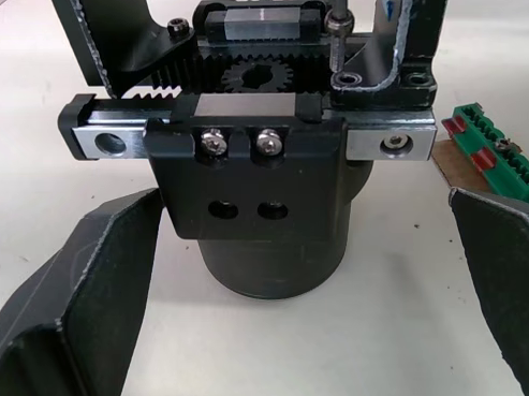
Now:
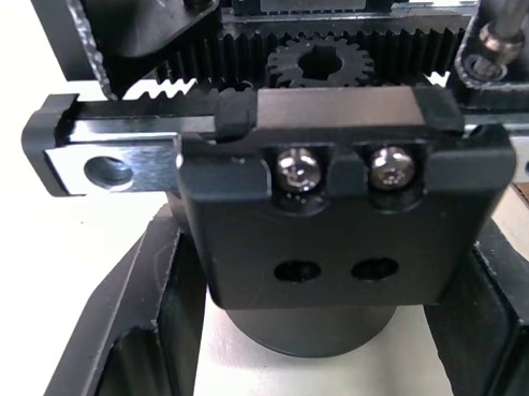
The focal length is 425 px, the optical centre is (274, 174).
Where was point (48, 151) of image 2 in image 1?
[74, 129]
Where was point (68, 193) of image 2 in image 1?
[85, 157]
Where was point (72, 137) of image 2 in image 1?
[89, 121]
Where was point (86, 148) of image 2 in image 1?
[96, 128]
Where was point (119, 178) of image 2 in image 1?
[118, 149]
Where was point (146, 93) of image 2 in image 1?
[138, 95]
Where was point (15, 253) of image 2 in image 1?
[37, 224]
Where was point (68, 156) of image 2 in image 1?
[85, 132]
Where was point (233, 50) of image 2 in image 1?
[203, 67]
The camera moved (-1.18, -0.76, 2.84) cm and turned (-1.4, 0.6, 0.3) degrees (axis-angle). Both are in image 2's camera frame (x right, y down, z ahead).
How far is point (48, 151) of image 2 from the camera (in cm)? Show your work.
Same point in image 1: (74, 129)
Lens distortion: small
With the camera's turn undone = (74, 129) rotated by (1.4, -0.6, -0.3) degrees = (68, 119)
Parallax in y = 119 - 151 = -32 px
Pixels from centre = 119 - 174 = -55 px
Depth = (focal length × move down - pixels from centre × move ahead) / parallax = (425 × (-0.76) - (-55) × 2.84) / (-32) = (-323 - (-156.2)) / (-32) = -166.8 / (-32) = 5.2 cm
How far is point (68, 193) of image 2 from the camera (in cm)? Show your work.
Same point in image 1: (85, 157)
Lens distortion: small
With the camera's turn undone = (85, 157) rotated by (1.4, -0.6, -0.3) degrees = (79, 147)
Parallax in y = 147 - 193 = -46 px
Pixels from centre = 147 - 174 = -27 px
Depth = (focal length × move down - pixels from centre × move ahead) / parallax = (425 × (-0.76) - (-27) × 2.84) / (-46) = (-323 - (-76.68)) / (-46) = -246.32 / (-46) = 5.4 cm
